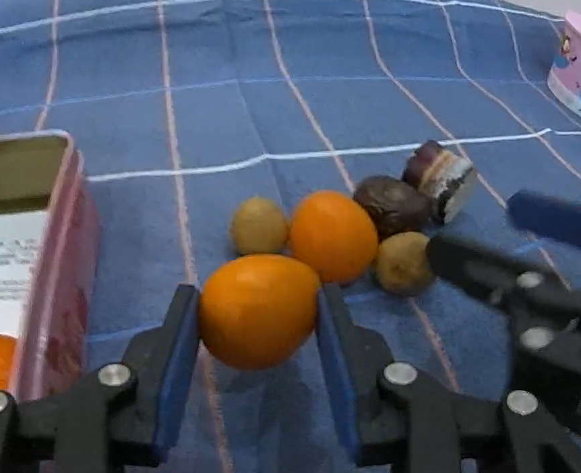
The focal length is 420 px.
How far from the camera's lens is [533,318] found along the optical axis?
0.097 m

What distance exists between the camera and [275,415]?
0.434 ft

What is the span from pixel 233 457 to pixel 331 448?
32 millimetres

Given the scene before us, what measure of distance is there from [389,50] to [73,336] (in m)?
0.326

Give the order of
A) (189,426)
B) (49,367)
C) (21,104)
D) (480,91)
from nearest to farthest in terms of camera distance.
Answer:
1. (49,367)
2. (189,426)
3. (21,104)
4. (480,91)

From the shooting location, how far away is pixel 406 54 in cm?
33.2

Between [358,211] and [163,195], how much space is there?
96 mm

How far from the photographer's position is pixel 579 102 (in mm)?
323

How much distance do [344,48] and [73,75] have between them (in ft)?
0.721

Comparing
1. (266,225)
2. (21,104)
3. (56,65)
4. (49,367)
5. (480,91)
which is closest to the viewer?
(49,367)

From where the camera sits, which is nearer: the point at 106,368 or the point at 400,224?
the point at 106,368

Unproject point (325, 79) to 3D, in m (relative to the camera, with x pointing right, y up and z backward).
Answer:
(0.028, 0.118, -0.295)

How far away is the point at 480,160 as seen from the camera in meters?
0.247

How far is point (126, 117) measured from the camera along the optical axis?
9.34 inches

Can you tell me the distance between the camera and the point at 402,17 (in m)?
0.328

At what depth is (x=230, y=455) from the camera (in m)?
0.121

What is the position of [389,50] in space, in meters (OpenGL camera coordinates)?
(0.090, 0.160, -0.328)

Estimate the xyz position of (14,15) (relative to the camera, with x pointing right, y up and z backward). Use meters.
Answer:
(-0.229, 0.179, -0.250)

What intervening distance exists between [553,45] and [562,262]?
0.333 metres

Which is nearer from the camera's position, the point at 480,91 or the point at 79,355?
the point at 79,355

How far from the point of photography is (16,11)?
25.0cm

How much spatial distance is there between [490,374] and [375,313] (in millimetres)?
57

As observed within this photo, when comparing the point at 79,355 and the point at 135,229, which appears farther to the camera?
the point at 135,229
